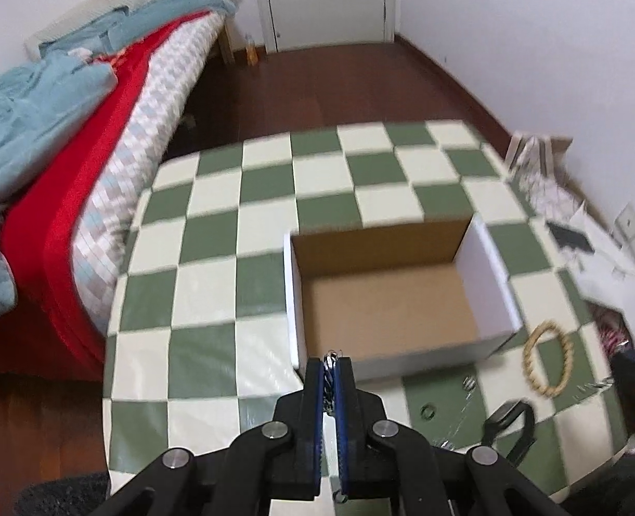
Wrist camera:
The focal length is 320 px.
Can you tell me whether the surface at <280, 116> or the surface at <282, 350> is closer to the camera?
That would be the surface at <282, 350>.

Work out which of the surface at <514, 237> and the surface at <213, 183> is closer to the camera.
The surface at <514, 237> is closer to the camera.

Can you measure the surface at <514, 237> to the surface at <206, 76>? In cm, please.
It's about 213.8 cm.

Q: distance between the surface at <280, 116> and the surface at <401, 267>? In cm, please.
Somewhere around 125.0 cm.

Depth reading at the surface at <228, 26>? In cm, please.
The surface at <228, 26> sits about 169.6 cm away.

